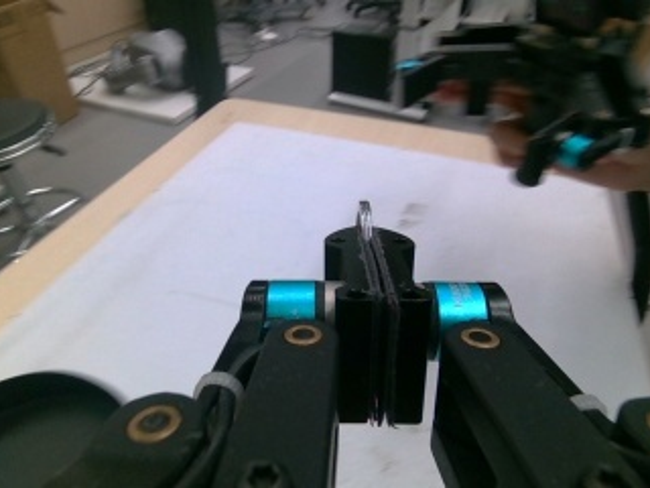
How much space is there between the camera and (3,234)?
4.510ft

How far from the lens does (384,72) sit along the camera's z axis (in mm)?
2048

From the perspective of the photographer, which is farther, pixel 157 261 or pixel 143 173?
pixel 143 173

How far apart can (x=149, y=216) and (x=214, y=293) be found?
146mm

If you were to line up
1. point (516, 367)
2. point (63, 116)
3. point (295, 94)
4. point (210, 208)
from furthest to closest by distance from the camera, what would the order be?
point (295, 94), point (63, 116), point (210, 208), point (516, 367)

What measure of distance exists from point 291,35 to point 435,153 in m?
2.84

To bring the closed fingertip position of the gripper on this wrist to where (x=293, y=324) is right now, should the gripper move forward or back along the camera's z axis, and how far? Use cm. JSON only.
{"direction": "back", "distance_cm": 3.9}

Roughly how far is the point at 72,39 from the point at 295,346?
314.3 cm

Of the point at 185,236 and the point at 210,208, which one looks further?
the point at 210,208

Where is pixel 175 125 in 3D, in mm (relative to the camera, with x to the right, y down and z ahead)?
(-704, -560, 2069)

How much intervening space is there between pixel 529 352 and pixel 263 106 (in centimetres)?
72.7

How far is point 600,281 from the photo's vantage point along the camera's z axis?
41.2 cm

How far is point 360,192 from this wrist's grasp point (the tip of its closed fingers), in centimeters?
41.2

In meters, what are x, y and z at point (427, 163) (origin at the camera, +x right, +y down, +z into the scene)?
(0.132, -0.104, 0.571)

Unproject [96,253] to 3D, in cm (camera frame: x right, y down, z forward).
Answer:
(-22.8, 0.9, 43.7)

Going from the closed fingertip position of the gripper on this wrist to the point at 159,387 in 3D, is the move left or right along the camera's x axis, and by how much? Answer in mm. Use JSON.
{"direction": "left", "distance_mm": 132}

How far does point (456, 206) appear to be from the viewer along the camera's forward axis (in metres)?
0.50

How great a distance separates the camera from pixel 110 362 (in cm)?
34.1

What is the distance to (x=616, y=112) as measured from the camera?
10.68 inches

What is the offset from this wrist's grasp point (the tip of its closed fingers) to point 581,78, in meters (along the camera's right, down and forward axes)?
(0.142, -0.105, 0.145)

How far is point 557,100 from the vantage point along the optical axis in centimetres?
26.3

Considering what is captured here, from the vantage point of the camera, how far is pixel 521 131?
300 millimetres

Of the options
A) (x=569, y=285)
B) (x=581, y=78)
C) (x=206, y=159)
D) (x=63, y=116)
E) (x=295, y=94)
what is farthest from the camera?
(x=295, y=94)

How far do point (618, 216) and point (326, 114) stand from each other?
43.6 centimetres

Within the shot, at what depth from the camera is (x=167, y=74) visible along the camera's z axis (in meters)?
2.16

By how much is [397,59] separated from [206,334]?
1.93m

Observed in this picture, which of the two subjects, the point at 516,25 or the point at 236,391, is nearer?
the point at 236,391
